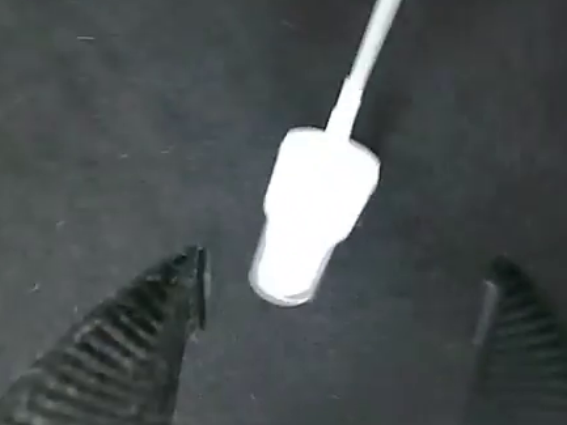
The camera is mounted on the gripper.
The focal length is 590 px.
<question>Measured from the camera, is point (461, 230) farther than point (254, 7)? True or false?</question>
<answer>true</answer>
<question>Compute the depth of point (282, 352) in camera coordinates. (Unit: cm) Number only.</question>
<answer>18</answer>
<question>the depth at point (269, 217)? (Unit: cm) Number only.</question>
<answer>15</answer>
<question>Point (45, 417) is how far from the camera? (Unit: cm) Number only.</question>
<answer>9</answer>
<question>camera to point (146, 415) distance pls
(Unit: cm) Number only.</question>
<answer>9</answer>
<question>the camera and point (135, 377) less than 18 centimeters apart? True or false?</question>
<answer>true</answer>
